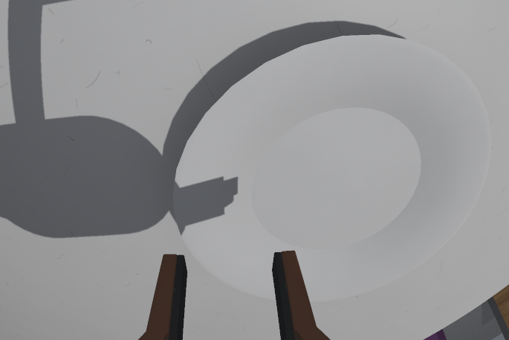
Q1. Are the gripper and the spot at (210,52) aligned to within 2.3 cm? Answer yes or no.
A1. No

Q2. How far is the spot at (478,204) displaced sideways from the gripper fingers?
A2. I'd say 16.0 cm right.

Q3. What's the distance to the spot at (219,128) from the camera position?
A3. Roughly 11.9 cm from the viewpoint.

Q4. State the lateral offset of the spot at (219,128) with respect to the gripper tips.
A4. 0.3 cm left, approximately.

